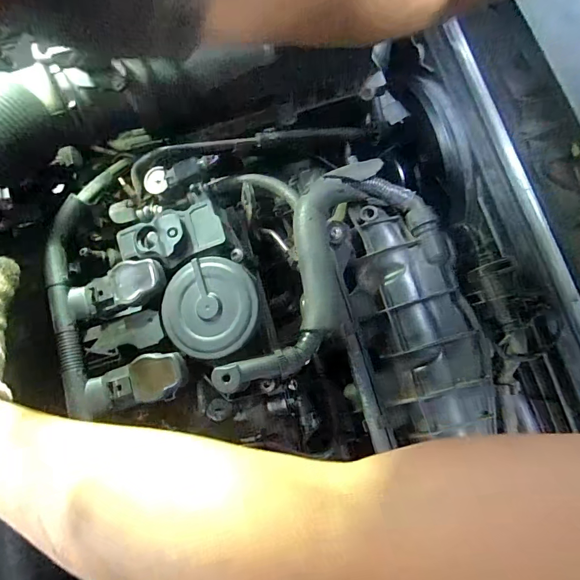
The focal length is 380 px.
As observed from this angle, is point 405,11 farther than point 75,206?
No

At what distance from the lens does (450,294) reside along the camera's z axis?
36.8 cm

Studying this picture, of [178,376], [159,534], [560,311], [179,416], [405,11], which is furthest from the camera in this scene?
[560,311]

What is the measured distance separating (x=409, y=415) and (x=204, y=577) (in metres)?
0.27

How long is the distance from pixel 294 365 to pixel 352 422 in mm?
109

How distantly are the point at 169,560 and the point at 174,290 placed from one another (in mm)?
231

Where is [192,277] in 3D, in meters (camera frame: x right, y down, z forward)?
(-0.088, -0.012, 0.344)

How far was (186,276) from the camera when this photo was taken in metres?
0.34

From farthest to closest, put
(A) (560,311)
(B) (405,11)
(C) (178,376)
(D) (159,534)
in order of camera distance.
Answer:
(A) (560,311)
(C) (178,376)
(B) (405,11)
(D) (159,534)

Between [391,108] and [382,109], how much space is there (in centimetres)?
1.2

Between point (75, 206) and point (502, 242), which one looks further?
point (502, 242)

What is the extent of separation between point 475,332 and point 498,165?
287 millimetres

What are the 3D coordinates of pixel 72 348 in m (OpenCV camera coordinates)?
(-0.198, 0.053, 0.346)

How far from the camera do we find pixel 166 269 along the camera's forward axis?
35.5 centimetres

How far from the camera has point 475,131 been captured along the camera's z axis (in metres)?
0.53

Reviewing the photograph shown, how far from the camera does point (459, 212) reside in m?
0.62

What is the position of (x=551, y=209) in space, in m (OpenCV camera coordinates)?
(0.315, -0.097, 0.459)

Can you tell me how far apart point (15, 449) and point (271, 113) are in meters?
0.40

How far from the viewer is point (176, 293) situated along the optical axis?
0.35 meters

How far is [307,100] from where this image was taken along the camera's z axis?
1.458ft

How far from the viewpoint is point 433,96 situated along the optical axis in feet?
1.86

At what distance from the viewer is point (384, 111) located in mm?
528
